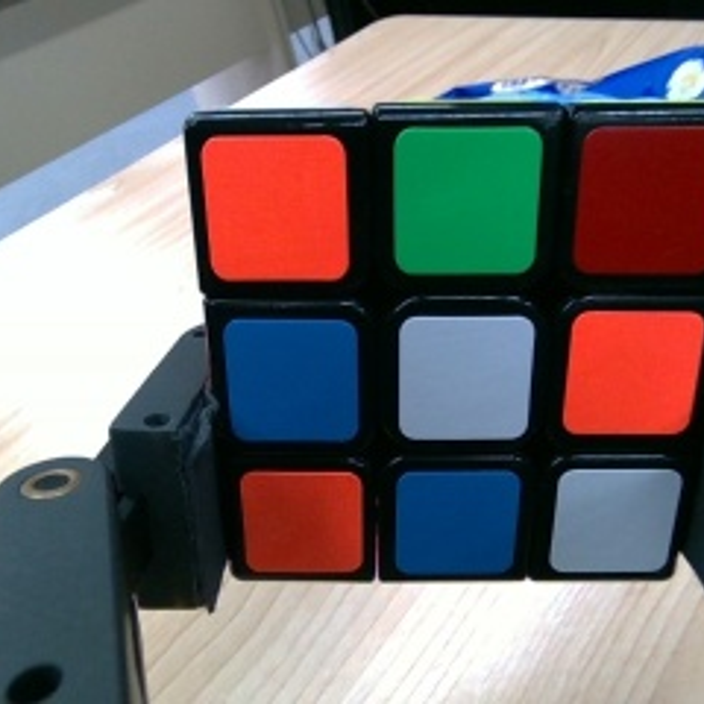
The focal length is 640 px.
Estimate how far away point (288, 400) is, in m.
0.083
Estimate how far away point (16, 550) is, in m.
0.060
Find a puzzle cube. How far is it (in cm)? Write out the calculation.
Pixel: (464, 344)
Edge pixels: (466, 104), (466, 579)
Size in the image = 579 - 104 = 475 px
Actual size ≈ 6.2 cm
Distance = focal length · actual size / size in the image = 640 · 6.2 / 475 = 8.4 cm
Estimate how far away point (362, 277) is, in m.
0.077
